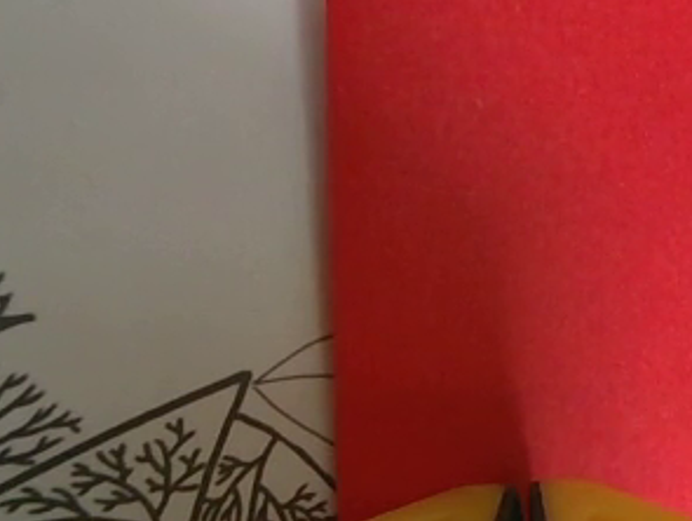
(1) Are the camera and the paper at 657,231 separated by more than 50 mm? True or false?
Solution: True
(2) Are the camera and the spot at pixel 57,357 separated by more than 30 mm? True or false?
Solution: True
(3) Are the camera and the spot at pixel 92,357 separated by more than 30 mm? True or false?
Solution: True
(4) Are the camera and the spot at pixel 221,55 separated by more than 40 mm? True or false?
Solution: True
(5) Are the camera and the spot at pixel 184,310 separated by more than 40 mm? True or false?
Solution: True
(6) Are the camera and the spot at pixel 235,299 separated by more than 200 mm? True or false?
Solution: False
